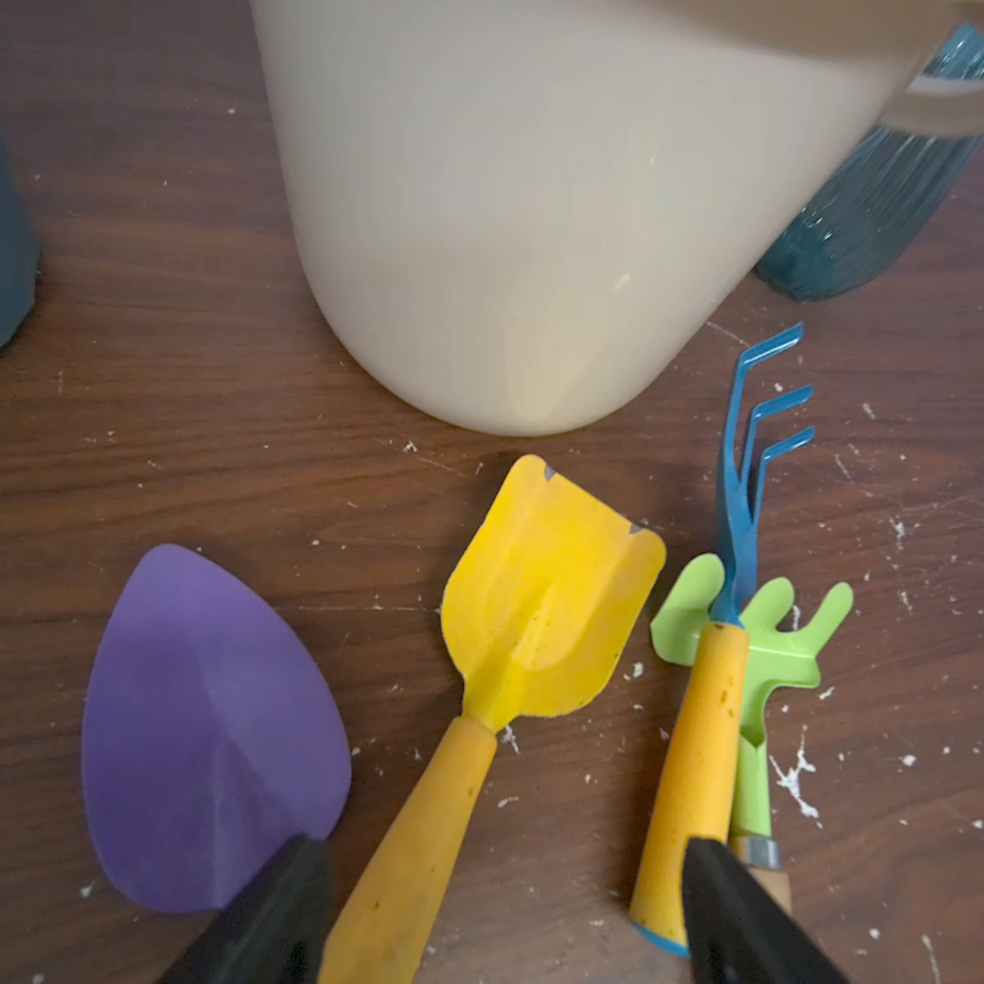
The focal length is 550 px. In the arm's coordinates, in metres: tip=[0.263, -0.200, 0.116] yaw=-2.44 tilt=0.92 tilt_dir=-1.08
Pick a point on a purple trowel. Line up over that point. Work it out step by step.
Purple trowel: at (216, 753)
Where the gripper would land: (432, 822)
Gap right in the picture: about -0.065 m
Gap up in the picture: about 0.019 m
Picture right, in the arm's axes = (cos(yaw), sin(yaw)) = (cos(-2.44), sin(-2.44)) = (-0.764, -0.645)
Picture up, in the arm's axes = (-sin(yaw), cos(yaw)) = (0.645, -0.764)
Move = gap right * picture right + gap up * picture up = -0.065 * (-0.764, -0.645) + 0.019 * (0.645, -0.764) = (0.062, 0.027) m
Goal = tip + move = (0.263, -0.200) + (0.062, 0.027) = (0.325, -0.173) m
Length of the move = sqrt(0.062^2 + 0.027^2) = 0.068 m
Lined up before moving (within 0.02 m)? 0.068 >= 0.02, so no
